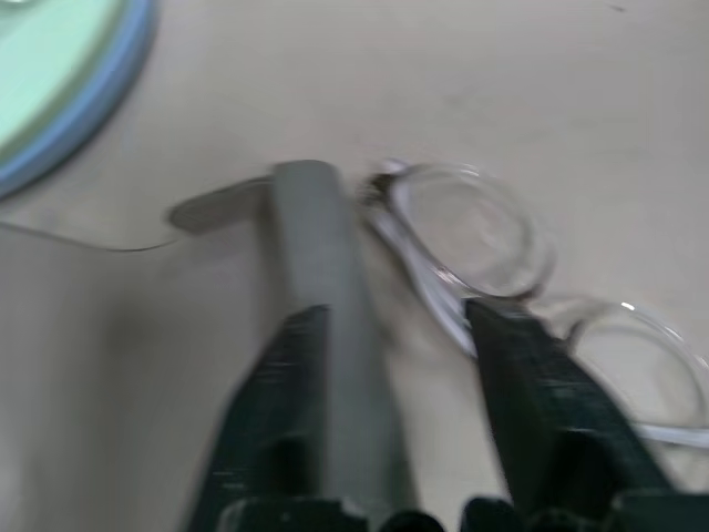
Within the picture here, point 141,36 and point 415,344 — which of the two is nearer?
point 415,344

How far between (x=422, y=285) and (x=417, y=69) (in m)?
0.082

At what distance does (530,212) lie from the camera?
0.141 meters

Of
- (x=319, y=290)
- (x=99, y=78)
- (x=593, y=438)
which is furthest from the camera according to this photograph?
(x=99, y=78)

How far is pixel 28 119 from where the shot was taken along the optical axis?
170mm

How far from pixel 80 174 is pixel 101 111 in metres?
0.028

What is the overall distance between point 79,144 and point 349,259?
5.00 inches

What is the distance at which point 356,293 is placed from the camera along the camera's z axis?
130mm

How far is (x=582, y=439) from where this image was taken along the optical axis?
0.205ft

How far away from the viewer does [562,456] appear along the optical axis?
0.064 metres

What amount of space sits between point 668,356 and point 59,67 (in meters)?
0.241

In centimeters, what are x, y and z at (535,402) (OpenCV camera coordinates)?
(2.8, 2.1, 6.6)

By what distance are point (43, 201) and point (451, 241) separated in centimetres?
15.6

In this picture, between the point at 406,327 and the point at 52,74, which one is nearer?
the point at 406,327

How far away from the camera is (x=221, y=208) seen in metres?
0.154

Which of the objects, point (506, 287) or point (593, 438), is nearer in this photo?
point (593, 438)

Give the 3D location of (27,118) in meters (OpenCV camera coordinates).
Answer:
(-0.129, -0.059, 0.170)

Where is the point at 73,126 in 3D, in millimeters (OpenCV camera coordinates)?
(-111, -56, 170)

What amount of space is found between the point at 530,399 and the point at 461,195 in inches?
3.58

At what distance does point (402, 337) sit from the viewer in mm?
136

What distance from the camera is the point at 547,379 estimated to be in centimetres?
7.0

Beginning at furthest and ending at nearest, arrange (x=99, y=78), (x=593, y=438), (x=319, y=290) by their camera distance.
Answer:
1. (x=99, y=78)
2. (x=319, y=290)
3. (x=593, y=438)

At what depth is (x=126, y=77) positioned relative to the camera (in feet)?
0.568
